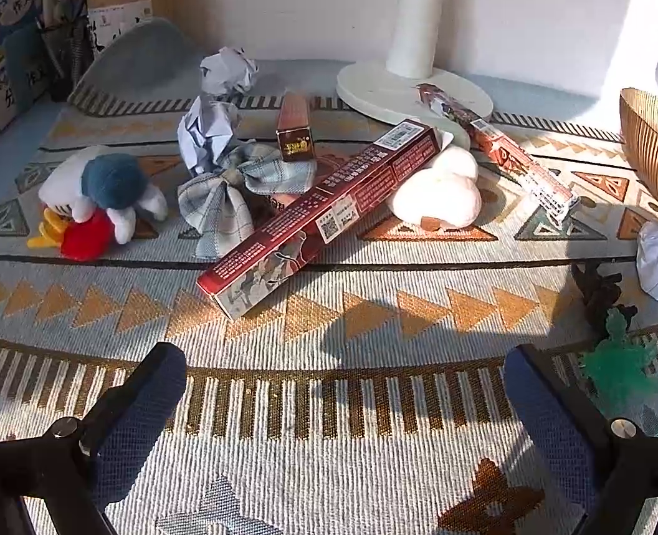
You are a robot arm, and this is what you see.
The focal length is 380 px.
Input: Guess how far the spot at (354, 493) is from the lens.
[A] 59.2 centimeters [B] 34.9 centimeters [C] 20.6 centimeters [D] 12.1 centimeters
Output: [D]
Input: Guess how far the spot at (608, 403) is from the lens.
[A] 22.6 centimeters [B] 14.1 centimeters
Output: [B]
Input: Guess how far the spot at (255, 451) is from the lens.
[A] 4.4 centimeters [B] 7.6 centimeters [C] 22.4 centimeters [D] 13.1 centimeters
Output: [D]
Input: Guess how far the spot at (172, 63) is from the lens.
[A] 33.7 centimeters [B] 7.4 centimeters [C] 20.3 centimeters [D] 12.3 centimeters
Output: [A]
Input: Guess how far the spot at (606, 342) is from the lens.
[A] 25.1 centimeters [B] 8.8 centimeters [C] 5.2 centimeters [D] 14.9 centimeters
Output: [D]
